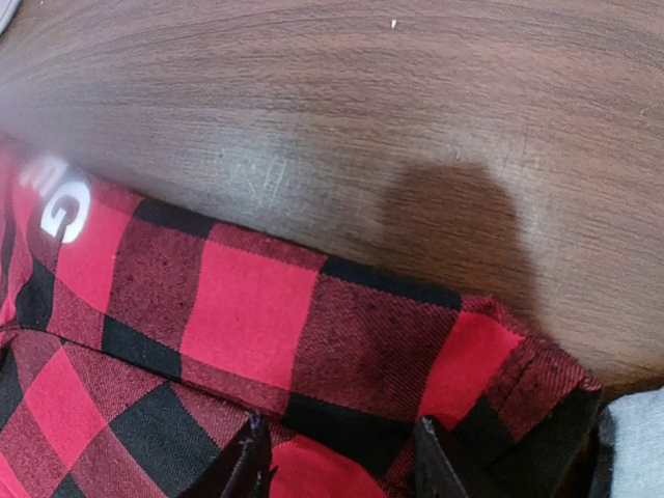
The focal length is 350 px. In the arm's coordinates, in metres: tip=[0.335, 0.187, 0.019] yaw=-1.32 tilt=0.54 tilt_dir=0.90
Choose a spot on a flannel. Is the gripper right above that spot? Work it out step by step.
Flannel: pixel (160, 322)
Where the gripper would land: (342, 435)
Offset right in the image ≈ -0.059 m
Offset up in the image ≈ 0.032 m
Image right, in the arm's axes = (cos(yaw), sin(yaw)) = (cos(-1.32), sin(-1.32)) = (0.248, -0.969)
Image up, in the arm's axes = (-sin(yaw), cos(yaw)) = (0.969, 0.248)
Move = offset right × image right + offset up × image up = -0.059 × (0.248, -0.969) + 0.032 × (0.969, 0.248) = (0.016, 0.065) m
New position = tip + move = (0.335, 0.187) + (0.016, 0.065) = (0.351, 0.252) m
Length of the move = √(0.016² + 0.065²) = 0.067 m
Lined up (within 0.02 m)? 0.067 ≥ 0.02, so no
